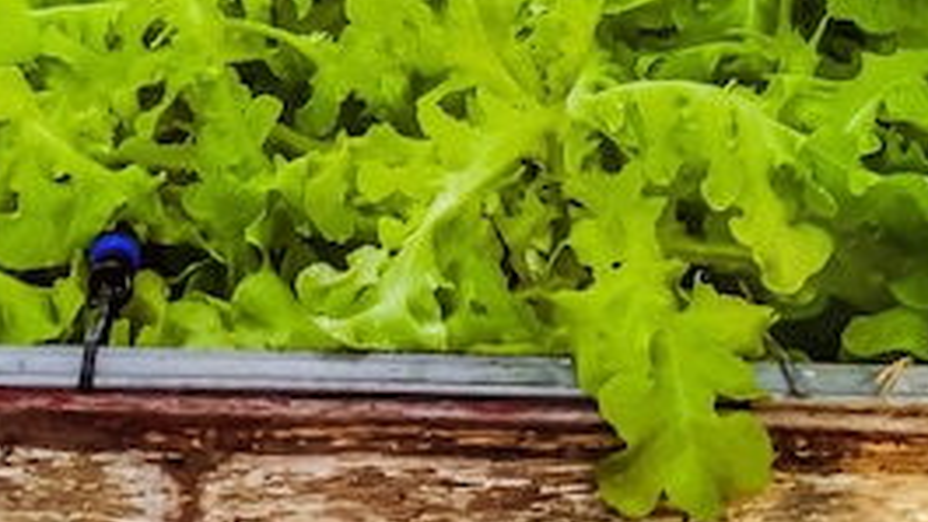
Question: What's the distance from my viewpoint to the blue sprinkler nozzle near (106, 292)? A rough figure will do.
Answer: ~1.3 m

